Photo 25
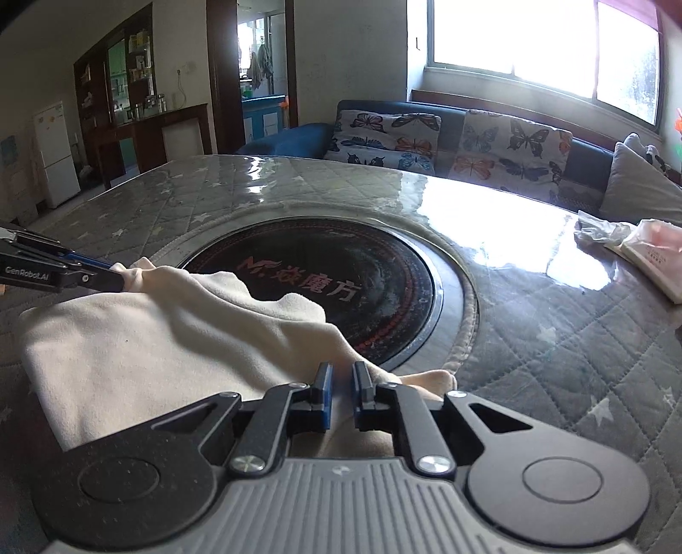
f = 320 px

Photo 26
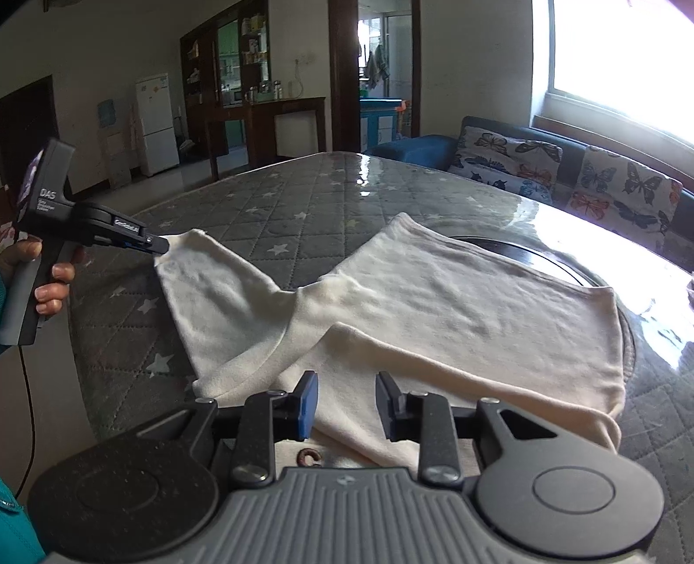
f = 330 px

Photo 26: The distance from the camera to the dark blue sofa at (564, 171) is 57 inches.
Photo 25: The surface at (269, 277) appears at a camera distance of 10 inches.
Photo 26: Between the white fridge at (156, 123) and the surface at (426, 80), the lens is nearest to the surface at (426, 80).
